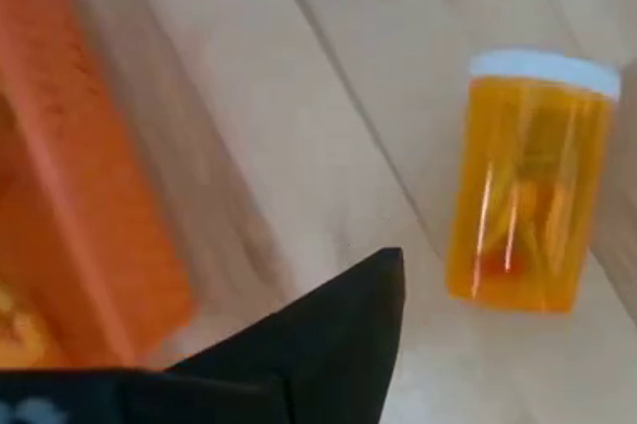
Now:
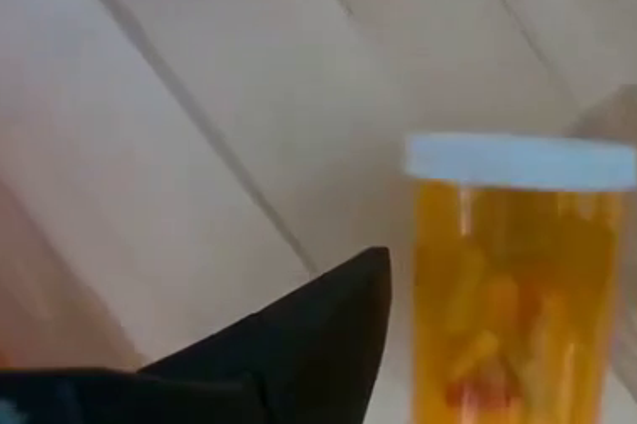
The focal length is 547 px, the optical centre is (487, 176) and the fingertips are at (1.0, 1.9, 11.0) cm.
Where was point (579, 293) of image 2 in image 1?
[577, 190]
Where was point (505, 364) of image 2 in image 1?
[520, 237]
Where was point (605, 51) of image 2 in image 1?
[617, 36]
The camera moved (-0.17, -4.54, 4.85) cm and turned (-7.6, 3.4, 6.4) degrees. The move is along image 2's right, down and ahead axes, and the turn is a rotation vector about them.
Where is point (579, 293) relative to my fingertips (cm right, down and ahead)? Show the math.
In image 1: (577, 190)
Lens distortion: small
Without the rotation = (577, 190) rotated by (7.6, -3.4, -6.4) degrees = (541, 109)
Parallax in y = 109 − 293 = -184 px
Pixels from centre = 109 − 176 = -67 px
Depth = (focal length × move down − pixels from centre × move ahead) / parallax = (547 × (-4.54) − (-67) × 4.85) / (-184) = (-2483.38 − (-324.95)) / (-184) = -2158.43 / (-184) = 11.7 cm
Right of the camera = (x − centre x) × depth / focal length = (579 − 487) × 11.7 / 547 = 2.0 cm
Down from the camera = (y − centre y) × depth / focal length = (293 − 176) × 11.7 / 547 = 2.5 cm
From the fingertips = (right, down, depth) − fingertips = (2.0, 2.5, 11.7) − (1.0, 1.9, 11.0) = (1.0, 0.6, 0.7) cm
If I closed now, would that point be between the fingertips? yes
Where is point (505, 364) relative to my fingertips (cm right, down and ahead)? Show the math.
In image 1: (520, 237)
Lens distortion: small
Without the rotation = (520, 237) rotated by (7.6, -3.4, -6.4) degrees = (490, 162)
Parallax in y = 162 − 364 = -202 px
Pixels from centre = 162 − 176 = -14 px
Depth = (focal length × move down − pixels from centre × move ahead) / parallax = (547 × (-4.54) − (-14) × 4.85) / (-202) = (-2483.38 − (-67.9)) / (-202) = -2415.48 / (-202) = 12.0 cm
Right of the camera = (x − centre x) × depth / focal length = (505 − 487) × 12.0 / 547 = 0.4 cm
Down from the camera = (y − centre y) × depth / focal length = (364 − 176) × 12.0 / 547 = 4.1 cm
From the fingertips = (right, down, depth) − fingertips = (0.4, 4.1, 12.0) − (1.0, 1.9, 11.0) = (-0.6, 2.2, 1.0) cm
If I closed now, would that point be between the fingertips? no
